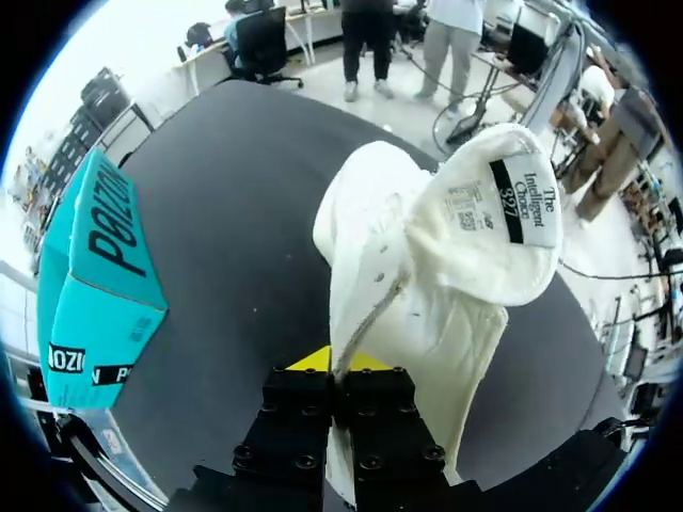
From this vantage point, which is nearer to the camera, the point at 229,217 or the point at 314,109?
the point at 229,217

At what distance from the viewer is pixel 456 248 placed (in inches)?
4.48

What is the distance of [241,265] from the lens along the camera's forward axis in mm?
242

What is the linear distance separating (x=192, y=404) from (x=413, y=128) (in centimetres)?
174.9

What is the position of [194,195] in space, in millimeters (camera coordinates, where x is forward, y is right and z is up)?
(290, -232, 104)

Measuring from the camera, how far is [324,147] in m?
0.298

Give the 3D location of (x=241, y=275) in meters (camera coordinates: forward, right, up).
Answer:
(0.238, -0.113, -0.016)

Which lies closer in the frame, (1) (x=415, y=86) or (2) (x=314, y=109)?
(2) (x=314, y=109)

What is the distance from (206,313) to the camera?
22.5 centimetres

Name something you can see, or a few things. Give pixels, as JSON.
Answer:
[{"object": "sneaker", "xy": [406, 268]}, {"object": "labelled tongue", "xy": [502, 213]}]

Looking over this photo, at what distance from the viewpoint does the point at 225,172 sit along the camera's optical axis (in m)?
0.300

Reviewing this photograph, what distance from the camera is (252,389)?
0.193m

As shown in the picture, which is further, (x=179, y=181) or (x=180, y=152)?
(x=180, y=152)

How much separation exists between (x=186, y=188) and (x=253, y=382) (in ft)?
1.048

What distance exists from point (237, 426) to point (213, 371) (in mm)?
67

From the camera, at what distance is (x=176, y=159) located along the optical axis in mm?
338

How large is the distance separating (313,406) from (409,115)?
6.093ft

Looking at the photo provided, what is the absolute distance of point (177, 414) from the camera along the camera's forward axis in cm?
17.8
